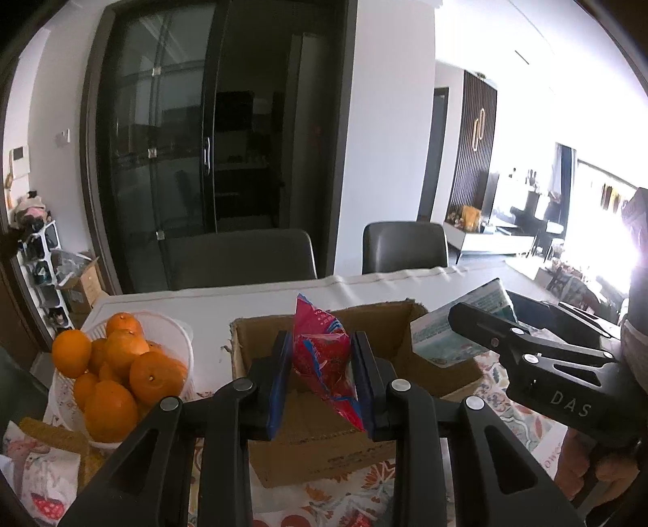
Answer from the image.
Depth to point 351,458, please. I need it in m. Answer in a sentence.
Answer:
Point 351,458 sits 0.19 m from the camera.
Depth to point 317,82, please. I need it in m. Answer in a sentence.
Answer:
Point 317,82 sits 1.20 m from the camera.
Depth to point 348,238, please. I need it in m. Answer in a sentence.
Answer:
Point 348,238 sits 1.55 m from the camera.
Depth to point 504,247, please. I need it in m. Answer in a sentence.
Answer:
Point 504,247 sits 2.66 m from the camera.
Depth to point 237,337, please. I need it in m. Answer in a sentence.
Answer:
Point 237,337 sits 0.25 m from the camera.
